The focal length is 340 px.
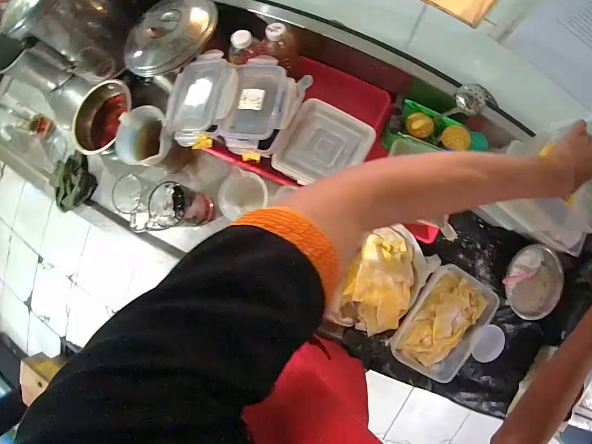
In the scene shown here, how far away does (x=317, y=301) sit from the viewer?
0.22 m

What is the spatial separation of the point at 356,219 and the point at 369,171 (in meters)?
0.04

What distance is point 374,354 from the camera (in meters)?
0.69

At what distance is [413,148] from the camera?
581 mm

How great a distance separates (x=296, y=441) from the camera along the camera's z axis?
0.19 m

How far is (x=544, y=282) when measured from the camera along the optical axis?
0.66 m

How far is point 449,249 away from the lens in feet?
2.27

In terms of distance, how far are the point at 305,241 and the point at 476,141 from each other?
1.680 feet

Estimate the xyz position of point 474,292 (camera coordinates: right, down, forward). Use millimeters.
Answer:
(406, 159, 678)

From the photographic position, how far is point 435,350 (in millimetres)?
658

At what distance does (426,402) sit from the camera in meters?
1.52

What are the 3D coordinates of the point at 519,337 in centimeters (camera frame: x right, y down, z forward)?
(54.5, 28.0, 65.4)

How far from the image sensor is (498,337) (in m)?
0.62

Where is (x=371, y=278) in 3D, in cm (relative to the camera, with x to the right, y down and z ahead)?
(15.1, 11.3, 65.3)
